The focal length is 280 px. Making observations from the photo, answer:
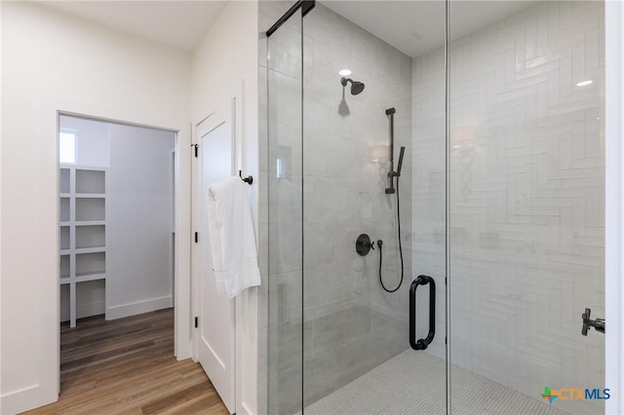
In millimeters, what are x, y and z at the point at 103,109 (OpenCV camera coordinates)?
(-1614, -760, 2191)

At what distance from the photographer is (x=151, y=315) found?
352 centimetres

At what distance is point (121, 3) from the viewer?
6.44ft

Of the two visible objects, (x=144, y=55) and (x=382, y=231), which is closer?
(x=382, y=231)

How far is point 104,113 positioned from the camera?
2.19 metres

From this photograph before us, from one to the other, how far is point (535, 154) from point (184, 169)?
262cm

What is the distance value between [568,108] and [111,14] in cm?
306

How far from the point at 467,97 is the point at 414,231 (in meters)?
1.03

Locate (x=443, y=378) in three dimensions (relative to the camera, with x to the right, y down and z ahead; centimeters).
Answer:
(70, 91, 151)

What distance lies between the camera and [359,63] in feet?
5.26

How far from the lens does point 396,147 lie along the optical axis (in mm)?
1557

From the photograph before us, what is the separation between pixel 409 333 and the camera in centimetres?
147

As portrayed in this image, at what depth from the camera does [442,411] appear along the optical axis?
1.45 meters

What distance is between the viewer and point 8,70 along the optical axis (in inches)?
72.8

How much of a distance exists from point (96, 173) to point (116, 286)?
4.63 feet

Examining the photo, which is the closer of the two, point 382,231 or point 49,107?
point 382,231

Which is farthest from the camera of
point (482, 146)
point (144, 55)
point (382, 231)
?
point (144, 55)

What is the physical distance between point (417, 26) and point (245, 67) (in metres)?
1.04

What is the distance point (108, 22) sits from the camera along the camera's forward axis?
7.10ft

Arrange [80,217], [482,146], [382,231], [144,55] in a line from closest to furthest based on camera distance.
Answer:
[382,231]
[482,146]
[144,55]
[80,217]

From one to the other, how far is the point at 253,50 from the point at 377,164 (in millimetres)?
961

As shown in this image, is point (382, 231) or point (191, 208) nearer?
point (382, 231)

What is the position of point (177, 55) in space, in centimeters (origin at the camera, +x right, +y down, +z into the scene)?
(-120, -136, 252)
